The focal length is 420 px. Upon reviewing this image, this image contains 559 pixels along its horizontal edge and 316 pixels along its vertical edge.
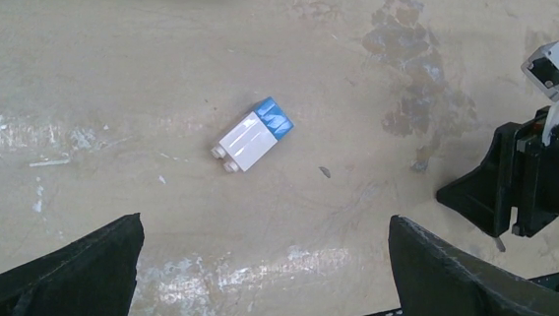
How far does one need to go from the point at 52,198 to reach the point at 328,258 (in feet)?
0.778

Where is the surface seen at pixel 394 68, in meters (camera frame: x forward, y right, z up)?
(0.428, 0.117, 0.091)

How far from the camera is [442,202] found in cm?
42.8

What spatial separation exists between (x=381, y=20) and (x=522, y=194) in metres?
0.212

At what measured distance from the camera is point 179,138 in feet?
1.147

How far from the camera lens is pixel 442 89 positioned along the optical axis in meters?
0.450

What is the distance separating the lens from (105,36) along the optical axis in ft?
1.084

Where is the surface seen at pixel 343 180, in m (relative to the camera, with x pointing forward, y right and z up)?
(0.404, 0.062, -0.022)

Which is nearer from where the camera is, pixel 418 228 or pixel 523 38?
pixel 418 228

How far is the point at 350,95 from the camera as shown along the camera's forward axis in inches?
16.10

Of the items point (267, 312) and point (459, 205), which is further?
point (459, 205)

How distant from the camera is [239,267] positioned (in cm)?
36.5

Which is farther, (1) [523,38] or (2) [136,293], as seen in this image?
(1) [523,38]

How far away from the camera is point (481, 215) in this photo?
1.275 feet

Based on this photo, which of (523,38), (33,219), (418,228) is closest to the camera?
(418,228)

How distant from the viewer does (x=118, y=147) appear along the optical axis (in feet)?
1.090

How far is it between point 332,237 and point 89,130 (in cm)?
22.9

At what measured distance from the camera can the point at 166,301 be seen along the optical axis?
0.343 metres

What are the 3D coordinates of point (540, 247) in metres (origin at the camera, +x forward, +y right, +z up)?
(0.497, 0.313, -0.107)

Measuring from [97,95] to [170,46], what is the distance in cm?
7.0

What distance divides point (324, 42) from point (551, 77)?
0.191 m

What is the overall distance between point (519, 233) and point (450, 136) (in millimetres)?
134

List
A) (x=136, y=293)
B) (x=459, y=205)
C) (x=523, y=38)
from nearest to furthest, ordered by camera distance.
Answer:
(x=136, y=293) → (x=459, y=205) → (x=523, y=38)
